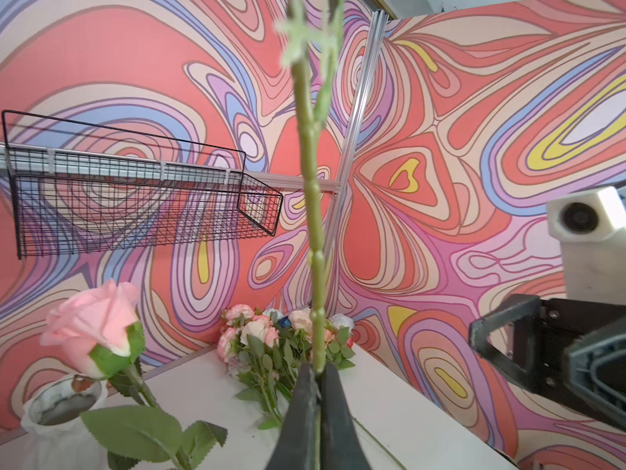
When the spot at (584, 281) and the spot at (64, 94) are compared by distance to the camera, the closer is the spot at (584, 281).
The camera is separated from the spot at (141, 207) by 532 millimetres.
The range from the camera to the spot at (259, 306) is 870 millimetres.
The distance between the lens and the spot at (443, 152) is 706 millimetres.
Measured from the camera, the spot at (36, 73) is 379 millimetres away.
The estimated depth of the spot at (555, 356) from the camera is 194 millimetres.
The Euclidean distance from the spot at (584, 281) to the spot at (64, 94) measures 664 millimetres.
